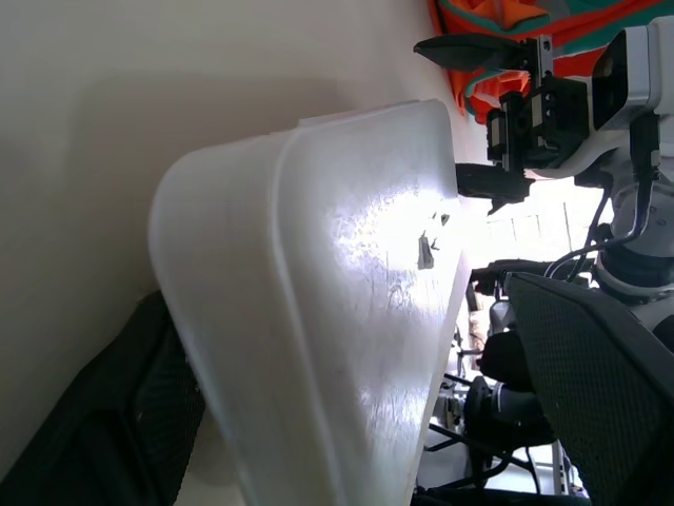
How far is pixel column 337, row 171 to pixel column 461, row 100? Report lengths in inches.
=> About 16.9 inches.
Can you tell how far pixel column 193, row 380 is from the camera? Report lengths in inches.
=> Approximately 3.0 inches.
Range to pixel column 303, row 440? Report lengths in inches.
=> Roughly 2.6 inches.
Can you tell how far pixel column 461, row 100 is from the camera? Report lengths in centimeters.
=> Roughly 45.3 centimeters from the viewpoint.
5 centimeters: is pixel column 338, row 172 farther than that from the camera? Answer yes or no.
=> Yes.
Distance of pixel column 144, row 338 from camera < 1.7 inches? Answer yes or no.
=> No.
